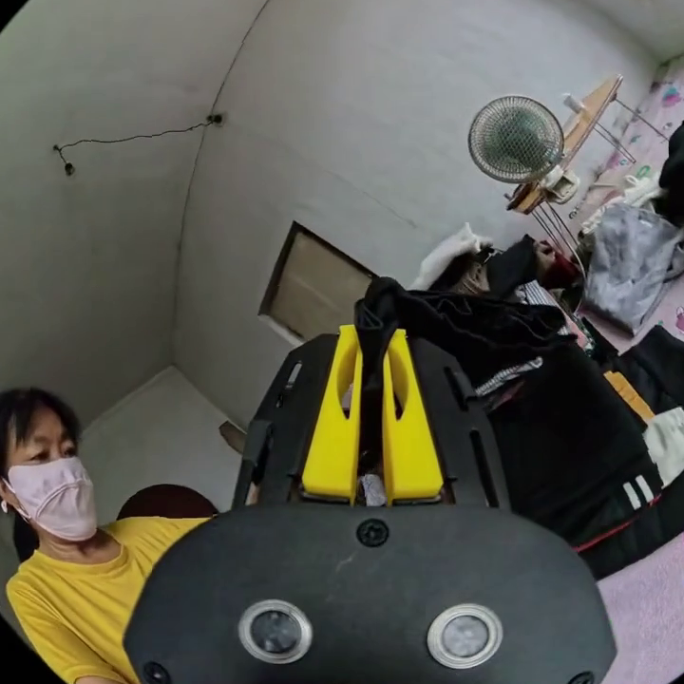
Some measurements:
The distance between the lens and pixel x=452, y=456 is 6.4 cm.
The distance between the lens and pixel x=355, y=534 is 4.6 cm.
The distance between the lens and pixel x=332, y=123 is 98.5 cm.
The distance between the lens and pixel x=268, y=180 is 127.1 cm.
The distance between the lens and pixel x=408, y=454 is 6.6 cm.
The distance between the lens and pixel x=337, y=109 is 94.2 cm.
